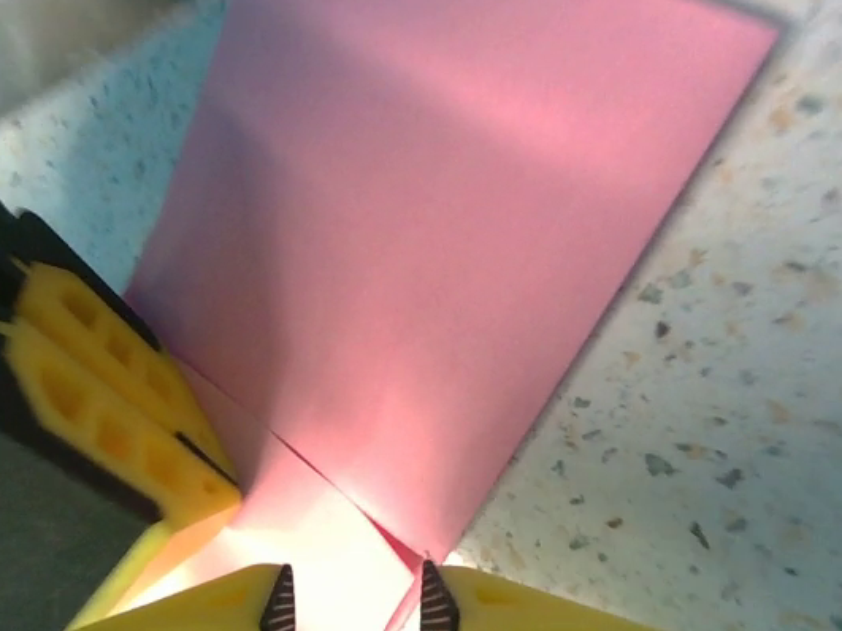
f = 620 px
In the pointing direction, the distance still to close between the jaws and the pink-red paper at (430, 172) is 1.8 inches.
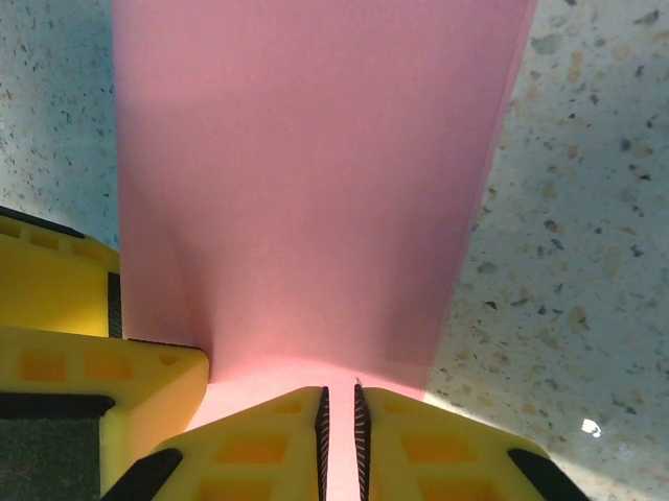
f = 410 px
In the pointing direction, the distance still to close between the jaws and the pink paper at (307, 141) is 1.2 inches.
